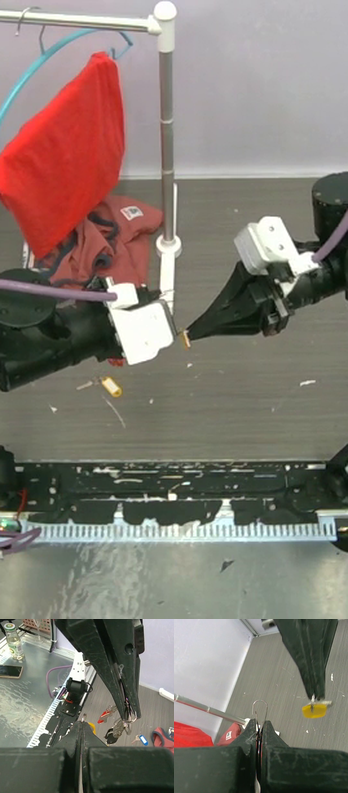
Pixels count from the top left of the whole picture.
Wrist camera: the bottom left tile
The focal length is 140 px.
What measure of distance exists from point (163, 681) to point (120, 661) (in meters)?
0.807

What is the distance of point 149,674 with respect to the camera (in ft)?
2.679

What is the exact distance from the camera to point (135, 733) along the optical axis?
2.119 ft

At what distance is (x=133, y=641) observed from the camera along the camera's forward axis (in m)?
0.120

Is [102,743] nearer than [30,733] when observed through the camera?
Yes

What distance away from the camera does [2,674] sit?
2.224 feet

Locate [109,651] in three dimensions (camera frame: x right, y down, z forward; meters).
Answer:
(0.021, -0.051, 0.134)

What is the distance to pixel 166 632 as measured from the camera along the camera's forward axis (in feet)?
2.060

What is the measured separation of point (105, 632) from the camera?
4.81 inches

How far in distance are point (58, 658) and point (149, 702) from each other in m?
0.560

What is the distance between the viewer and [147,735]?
0.648 meters

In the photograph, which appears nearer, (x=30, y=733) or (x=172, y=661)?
(x=30, y=733)

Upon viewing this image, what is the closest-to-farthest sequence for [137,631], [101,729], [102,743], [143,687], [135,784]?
[135,784]
[102,743]
[137,631]
[101,729]
[143,687]

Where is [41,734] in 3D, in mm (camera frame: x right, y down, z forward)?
(-182, 113, 568)

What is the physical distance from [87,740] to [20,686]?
26.30 inches

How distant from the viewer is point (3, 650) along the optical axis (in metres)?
0.778

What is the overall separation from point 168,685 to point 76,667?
1.959ft
